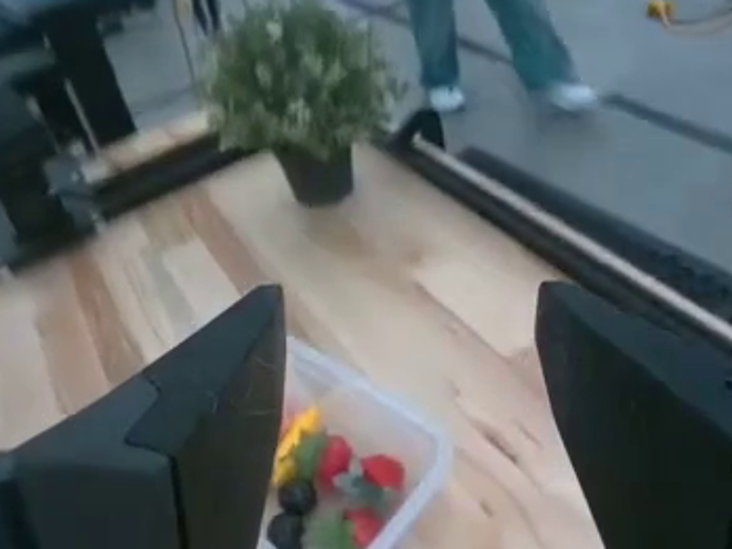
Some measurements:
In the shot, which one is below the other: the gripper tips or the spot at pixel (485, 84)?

The gripper tips

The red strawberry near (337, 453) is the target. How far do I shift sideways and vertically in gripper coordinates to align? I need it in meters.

Left 0.017 meters and down 0.254 meters

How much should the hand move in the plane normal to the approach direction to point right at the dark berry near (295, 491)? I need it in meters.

Left 0.044 meters and down 0.275 meters

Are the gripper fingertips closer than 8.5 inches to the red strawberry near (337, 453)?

No

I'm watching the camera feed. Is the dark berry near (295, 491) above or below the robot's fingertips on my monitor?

Below

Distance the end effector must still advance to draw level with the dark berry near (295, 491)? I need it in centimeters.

Roughly 24.3 centimeters

